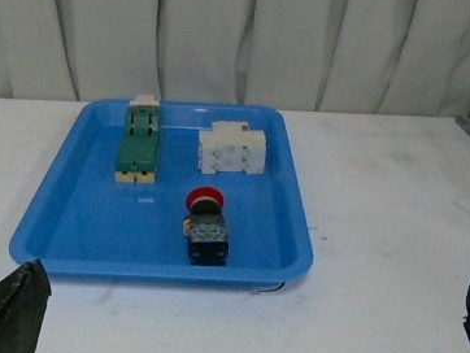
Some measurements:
[INFO] the blue tray at (94, 227) from gripper fingertips: 43 cm
